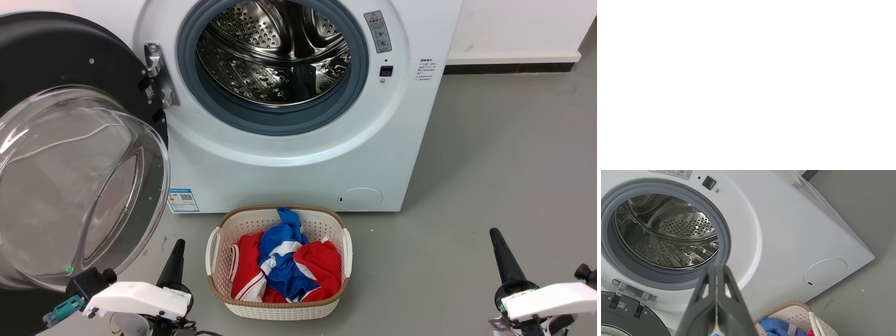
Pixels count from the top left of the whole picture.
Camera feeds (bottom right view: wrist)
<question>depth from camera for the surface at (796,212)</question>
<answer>Close to 47.2 centimetres.</answer>
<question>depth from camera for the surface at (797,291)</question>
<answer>Close to 63.8 centimetres.</answer>
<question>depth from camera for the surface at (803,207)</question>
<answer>Close to 46.7 centimetres.</answer>
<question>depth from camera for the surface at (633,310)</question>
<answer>Close to 56.2 centimetres.</answer>
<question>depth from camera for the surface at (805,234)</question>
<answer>Close to 51.3 centimetres.</answer>
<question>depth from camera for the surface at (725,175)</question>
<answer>Close to 41.2 centimetres.</answer>
